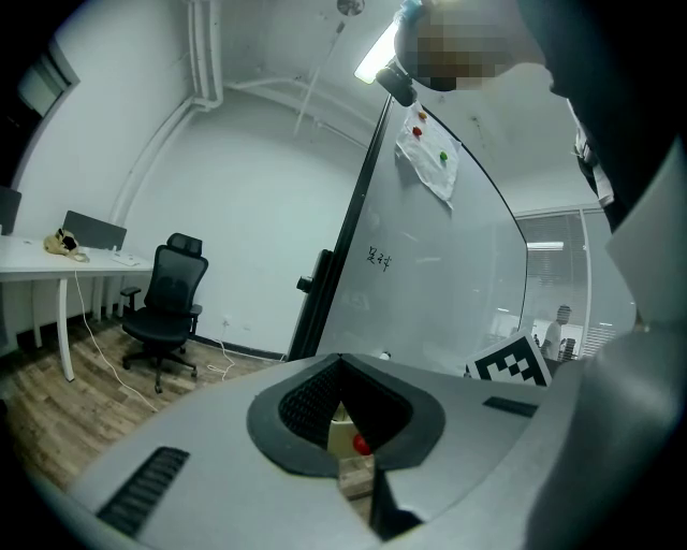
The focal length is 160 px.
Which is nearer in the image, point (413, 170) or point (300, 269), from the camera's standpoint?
point (413, 170)

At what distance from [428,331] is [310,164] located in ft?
7.60

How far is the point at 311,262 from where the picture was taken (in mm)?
1972

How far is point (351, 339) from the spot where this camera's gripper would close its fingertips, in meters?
0.16

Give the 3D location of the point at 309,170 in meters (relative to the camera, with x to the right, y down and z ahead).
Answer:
(-0.426, -1.384, 1.890)

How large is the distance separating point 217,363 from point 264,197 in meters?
1.97

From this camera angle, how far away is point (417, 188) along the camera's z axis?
0.31m

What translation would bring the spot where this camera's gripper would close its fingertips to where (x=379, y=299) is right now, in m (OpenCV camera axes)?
(0.057, -0.012, 0.166)

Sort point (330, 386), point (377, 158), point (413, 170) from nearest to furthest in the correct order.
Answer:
1. point (330, 386)
2. point (377, 158)
3. point (413, 170)

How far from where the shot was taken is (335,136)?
199.2 cm

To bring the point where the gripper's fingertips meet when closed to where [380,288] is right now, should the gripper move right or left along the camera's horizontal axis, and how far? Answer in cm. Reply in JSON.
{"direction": "right", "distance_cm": 5.9}

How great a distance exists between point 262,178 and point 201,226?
89.6 cm

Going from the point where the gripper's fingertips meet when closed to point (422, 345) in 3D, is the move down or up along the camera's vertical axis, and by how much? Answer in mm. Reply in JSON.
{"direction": "down", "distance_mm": 102}

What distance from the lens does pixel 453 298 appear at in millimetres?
357

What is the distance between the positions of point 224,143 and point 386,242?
2.48m

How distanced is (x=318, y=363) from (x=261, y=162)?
233.1 centimetres

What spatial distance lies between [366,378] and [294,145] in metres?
2.56

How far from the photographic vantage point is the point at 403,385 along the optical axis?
0.07 meters

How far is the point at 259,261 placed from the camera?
5.671 feet

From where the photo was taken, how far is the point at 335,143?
1999 mm

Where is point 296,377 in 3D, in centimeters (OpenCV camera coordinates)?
(-2.3, 5.2, 7.3)

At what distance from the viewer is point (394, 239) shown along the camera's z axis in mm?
285

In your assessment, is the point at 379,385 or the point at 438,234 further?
the point at 438,234

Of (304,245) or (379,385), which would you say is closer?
(379,385)

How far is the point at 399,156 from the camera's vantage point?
0.28 m

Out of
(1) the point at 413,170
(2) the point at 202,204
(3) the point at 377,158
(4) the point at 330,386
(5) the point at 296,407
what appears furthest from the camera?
(2) the point at 202,204

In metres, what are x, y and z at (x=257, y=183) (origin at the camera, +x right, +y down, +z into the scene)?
(-1.010, -1.098, 1.645)
